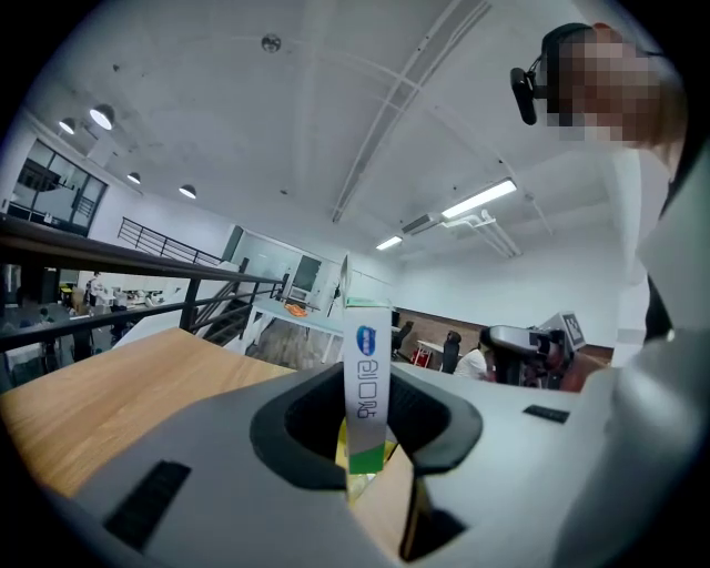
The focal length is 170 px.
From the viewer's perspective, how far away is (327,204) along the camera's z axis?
178.40 inches

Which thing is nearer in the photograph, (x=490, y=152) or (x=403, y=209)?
(x=490, y=152)

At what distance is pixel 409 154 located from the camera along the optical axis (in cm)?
215.0

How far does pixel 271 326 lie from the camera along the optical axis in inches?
133.26

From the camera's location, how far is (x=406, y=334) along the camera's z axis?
13.881 feet

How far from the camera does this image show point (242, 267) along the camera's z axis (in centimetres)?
444.3

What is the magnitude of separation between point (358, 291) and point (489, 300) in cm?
385.1

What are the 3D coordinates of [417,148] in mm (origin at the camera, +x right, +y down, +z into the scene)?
(867, -1975, 1982)

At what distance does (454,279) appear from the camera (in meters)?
3.73

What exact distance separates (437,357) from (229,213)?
23.622ft

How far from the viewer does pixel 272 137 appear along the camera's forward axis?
237.0 cm

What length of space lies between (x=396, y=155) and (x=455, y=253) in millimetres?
2814

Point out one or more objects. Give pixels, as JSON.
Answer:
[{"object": "box", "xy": [371, 355]}]

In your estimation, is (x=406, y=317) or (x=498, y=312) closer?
(x=498, y=312)

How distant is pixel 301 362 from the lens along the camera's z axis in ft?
7.64

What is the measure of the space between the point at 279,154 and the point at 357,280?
13.728 feet

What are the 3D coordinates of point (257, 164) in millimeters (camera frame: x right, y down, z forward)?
(-2517, -2962, 3303)

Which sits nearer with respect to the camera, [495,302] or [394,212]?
[495,302]
